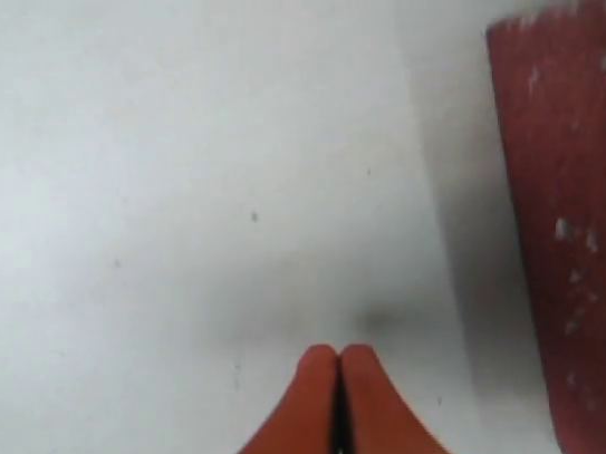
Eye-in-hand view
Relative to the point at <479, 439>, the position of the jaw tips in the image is higher.
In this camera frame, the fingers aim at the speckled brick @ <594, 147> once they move up.
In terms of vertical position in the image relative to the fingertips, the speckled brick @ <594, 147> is further up.
